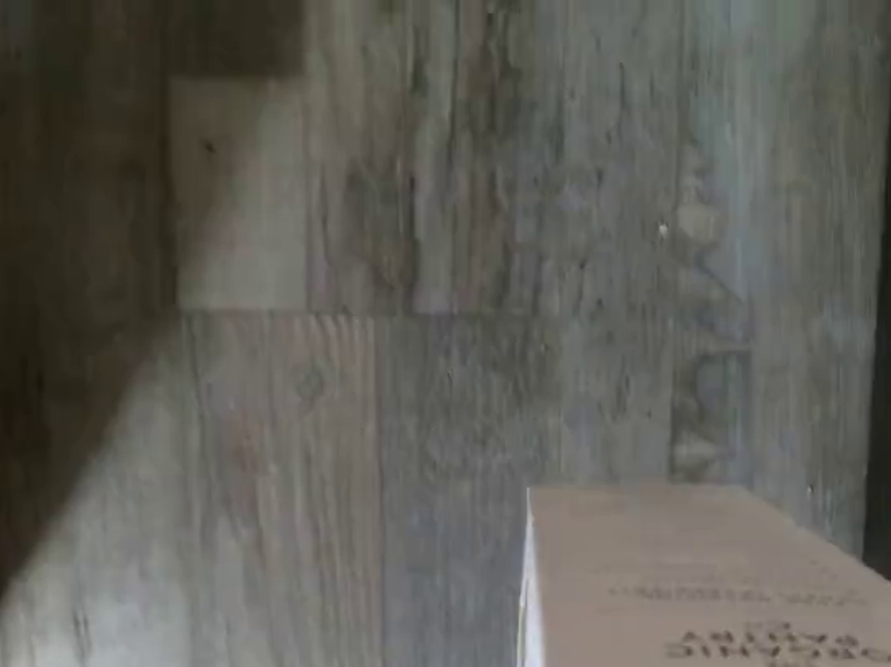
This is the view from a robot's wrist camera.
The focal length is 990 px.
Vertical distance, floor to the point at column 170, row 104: 0.0 in
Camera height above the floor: 18.8 in
